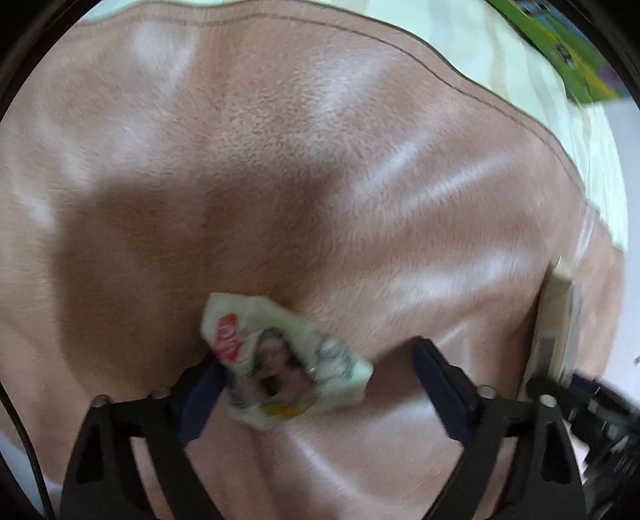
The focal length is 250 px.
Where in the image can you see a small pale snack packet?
(279, 360)

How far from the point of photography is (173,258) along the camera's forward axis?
0.095 meters

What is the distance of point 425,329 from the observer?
11.7cm

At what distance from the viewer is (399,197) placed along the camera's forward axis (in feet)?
0.350

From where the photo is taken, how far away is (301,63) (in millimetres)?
92

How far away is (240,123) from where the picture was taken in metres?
0.093

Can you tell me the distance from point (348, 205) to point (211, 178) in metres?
0.062

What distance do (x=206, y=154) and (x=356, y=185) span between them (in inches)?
2.72

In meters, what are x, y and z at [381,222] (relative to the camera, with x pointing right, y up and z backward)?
(0.027, 0.022, -0.107)

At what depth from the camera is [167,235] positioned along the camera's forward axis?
0.094 metres

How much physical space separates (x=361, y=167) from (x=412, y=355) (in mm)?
95

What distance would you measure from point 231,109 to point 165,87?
0.045m

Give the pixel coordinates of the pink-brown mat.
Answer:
(279, 180)

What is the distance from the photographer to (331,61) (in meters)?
0.094

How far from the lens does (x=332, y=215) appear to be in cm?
10.4

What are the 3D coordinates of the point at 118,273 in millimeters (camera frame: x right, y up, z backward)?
(-99, -1, -89)
